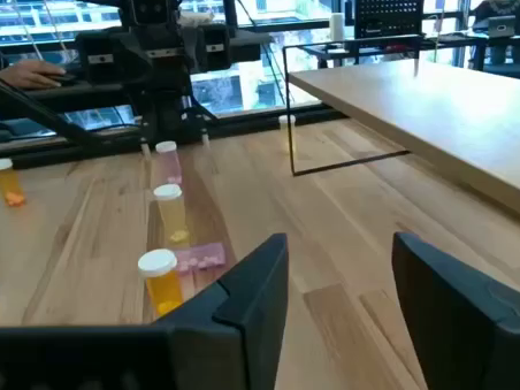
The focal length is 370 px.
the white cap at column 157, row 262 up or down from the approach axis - down
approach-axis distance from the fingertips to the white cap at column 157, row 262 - 14 centimeters
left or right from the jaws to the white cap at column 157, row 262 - left
